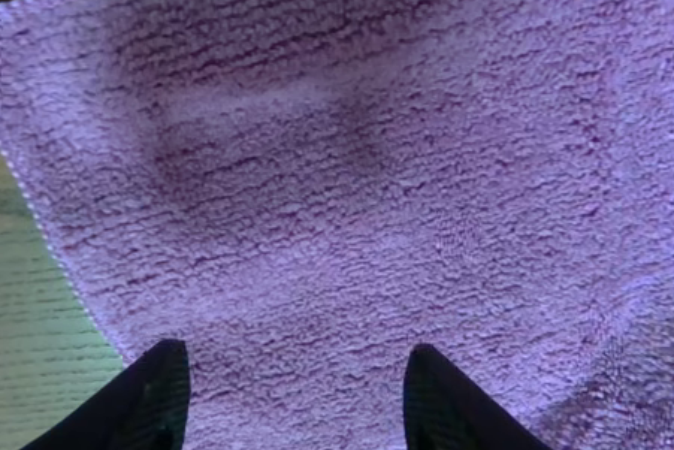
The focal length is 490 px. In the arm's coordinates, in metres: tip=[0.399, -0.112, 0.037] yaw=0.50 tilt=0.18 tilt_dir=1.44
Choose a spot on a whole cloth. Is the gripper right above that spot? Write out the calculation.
Whole cloth: pixel (377, 138)
Where the gripper would land: (273, 262)
Gap right in the picture ≈ 0.028 m
Gap up in the picture ≈ 0.036 m
Picture right, in the arm's axes = (cos(yaw), sin(yaw)) = (cos(0.50), sin(0.50)) = (0.878, 0.479)
Picture up, in the arm's axes = (-sin(yaw), cos(yaw)) = (-0.479, 0.878)
Move = gap right * picture right + gap up * picture up = 0.028 * (0.878, 0.479) + 0.036 * (-0.479, 0.878) = (0.007, 0.045) m
New position = tip + move = (0.399, -0.112) + (0.007, 0.045) = (0.406, -0.067) m
Length of the move = sqrt(0.007^2 + 0.045^2) = 0.046 m
Lined up (within 0.02 m)? 0.046 >= 0.02, so no
